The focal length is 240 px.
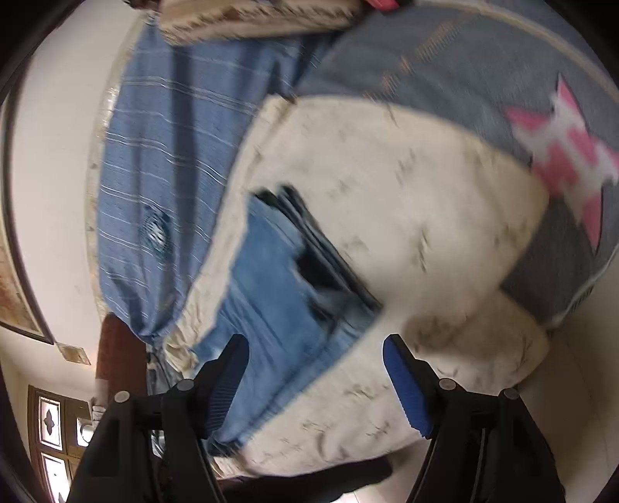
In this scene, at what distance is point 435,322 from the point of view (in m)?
0.12

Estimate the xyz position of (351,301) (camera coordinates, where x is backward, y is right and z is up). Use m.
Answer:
(-0.162, 0.028, -0.022)

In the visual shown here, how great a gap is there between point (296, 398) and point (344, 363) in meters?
0.08

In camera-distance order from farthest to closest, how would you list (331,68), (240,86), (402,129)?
(240,86) → (331,68) → (402,129)

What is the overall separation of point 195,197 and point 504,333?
1.943 ft

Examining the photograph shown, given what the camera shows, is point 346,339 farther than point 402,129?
Yes

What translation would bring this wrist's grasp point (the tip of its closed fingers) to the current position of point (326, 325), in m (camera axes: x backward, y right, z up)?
(-0.046, 0.010, -0.005)

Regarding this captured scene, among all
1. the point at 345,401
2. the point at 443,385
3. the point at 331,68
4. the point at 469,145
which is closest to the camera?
the point at 443,385

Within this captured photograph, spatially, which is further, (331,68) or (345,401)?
(331,68)

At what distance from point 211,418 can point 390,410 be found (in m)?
0.12

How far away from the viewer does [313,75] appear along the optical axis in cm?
26.5

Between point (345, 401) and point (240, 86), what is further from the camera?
point (240, 86)

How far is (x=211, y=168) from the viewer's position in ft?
1.48

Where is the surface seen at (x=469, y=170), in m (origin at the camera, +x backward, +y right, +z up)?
(-0.104, 0.089, 0.057)

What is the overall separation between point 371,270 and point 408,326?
4.4cm

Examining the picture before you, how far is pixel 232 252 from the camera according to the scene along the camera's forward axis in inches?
14.79

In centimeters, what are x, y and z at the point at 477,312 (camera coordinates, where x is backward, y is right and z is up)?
(-10.5, 9.1, -2.3)

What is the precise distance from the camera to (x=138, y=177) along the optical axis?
465 millimetres

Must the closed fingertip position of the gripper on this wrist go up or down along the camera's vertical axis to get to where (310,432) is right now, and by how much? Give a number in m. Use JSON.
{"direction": "down", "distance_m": 0.122}

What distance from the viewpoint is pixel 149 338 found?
0.78 metres

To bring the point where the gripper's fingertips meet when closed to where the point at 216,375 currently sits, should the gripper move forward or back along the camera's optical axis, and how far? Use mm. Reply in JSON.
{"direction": "back", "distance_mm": 48}

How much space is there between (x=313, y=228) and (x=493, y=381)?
0.572ft

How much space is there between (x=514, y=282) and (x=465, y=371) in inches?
2.32

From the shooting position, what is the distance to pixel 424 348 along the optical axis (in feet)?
0.41

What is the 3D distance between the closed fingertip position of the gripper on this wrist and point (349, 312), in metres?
0.04

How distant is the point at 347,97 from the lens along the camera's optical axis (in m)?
0.19

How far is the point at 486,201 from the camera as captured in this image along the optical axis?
0.10 metres
